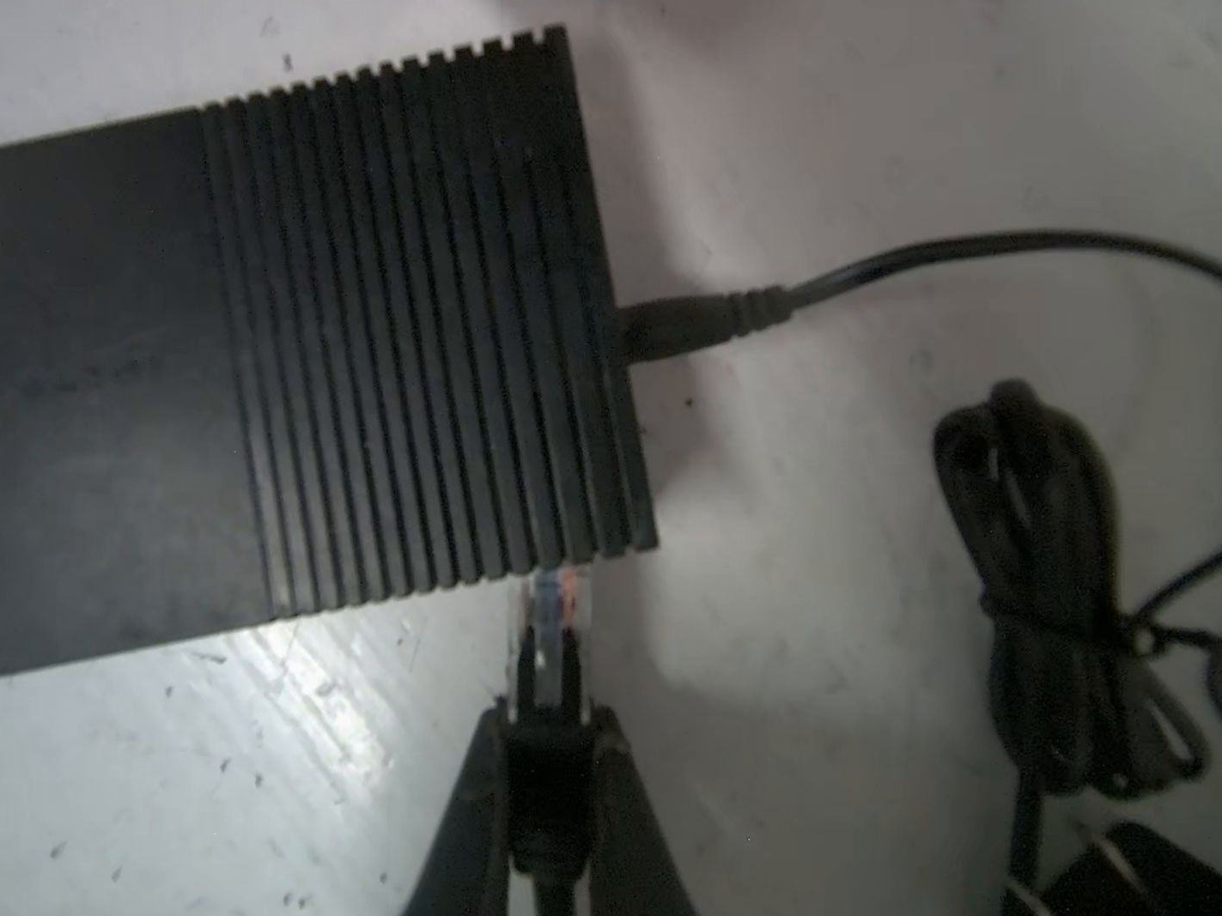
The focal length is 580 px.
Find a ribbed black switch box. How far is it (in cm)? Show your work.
Pixel: (186, 373)
Edge pixels: (97, 129), (195, 634)
Apparent span = sqrt((195 - 97)^2 + (634 - 129)^2) = 514 px
Physical span ≈ 6.9 cm
Depth = focal length * physical span / apparent span = 580 * 6.9 / 514 = 7.8 cm
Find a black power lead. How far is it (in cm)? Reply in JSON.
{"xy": [1091, 723], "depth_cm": 8.1}
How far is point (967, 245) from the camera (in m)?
0.101
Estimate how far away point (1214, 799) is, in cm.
9.6
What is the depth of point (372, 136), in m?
0.082
